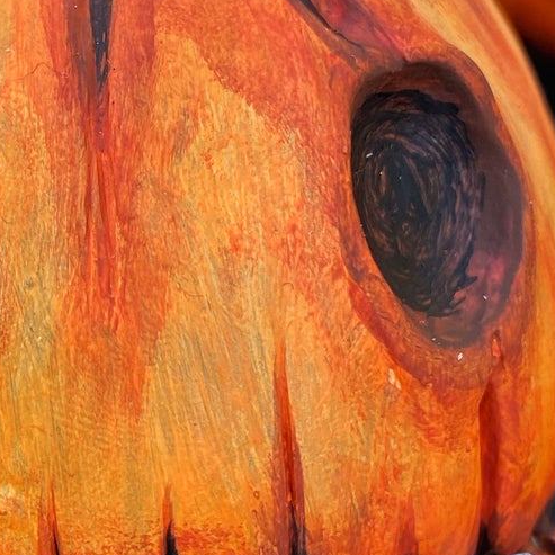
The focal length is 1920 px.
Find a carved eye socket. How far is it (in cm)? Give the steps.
Pixel: (436, 200)
Endpoints: (403, 70), (471, 337)
Apparent size = sqrt((471 - 403)**2 + (337 - 70)**2) = 276 px
Actual size ~ 2.8 cm
Depth = focal length * actual size / apparent size = 1920 * 2.8 / 276 = 19.5 cm
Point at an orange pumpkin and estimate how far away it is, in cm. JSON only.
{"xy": [141, 337], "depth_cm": 18.7}
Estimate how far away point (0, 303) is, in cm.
18.8
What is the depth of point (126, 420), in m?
0.187
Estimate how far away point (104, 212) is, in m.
0.188
